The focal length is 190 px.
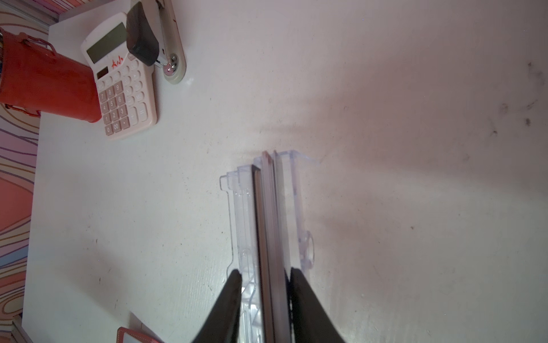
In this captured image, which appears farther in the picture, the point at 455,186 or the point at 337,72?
the point at 337,72

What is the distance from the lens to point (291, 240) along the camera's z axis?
194 millimetres

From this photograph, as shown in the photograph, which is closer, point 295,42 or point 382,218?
point 382,218

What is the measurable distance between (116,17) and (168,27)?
7.0 centimetres

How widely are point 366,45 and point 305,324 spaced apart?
0.662ft

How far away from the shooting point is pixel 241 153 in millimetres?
222

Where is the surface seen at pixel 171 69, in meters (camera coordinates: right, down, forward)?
(-0.124, -0.129, 0.263)

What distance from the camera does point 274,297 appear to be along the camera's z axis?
3.29 inches

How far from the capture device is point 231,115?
230mm

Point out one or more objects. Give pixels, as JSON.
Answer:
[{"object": "clear acrylic stand", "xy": [238, 208]}]

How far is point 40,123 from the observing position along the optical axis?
47.1 cm

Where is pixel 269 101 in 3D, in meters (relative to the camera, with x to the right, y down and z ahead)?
(0.007, -0.070, 0.209)

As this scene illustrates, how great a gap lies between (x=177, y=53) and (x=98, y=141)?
0.756 ft

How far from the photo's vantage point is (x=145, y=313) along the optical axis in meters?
0.284

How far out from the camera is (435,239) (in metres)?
0.146

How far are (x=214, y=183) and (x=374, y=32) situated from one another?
215 mm

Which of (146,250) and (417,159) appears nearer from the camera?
(417,159)

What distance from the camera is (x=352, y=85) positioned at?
175mm
